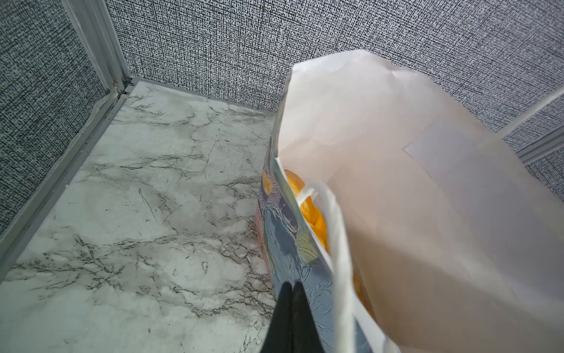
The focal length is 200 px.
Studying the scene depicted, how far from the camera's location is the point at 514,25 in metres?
0.37

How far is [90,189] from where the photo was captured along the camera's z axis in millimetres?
281

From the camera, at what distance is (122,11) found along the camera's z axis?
353 millimetres

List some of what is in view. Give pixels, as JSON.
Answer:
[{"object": "white cord handle", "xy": [335, 244]}]

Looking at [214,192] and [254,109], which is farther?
[254,109]

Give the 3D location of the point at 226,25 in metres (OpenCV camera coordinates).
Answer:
(-0.118, -0.274, 0.373)

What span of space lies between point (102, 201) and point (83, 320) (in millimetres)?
137

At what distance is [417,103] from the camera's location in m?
0.14

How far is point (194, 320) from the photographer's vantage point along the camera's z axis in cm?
24.3

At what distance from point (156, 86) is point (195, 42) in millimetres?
119

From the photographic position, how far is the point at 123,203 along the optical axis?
0.28 metres

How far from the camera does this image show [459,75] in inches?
17.51

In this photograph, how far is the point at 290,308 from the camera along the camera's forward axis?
0.245 ft

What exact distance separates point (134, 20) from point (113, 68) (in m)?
0.10

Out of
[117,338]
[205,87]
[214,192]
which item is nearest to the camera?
[117,338]

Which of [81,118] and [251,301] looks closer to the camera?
[251,301]

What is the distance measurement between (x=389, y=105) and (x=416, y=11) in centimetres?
34.4

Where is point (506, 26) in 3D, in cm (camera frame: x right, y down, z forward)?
(41.0, -27.1, 37.0)
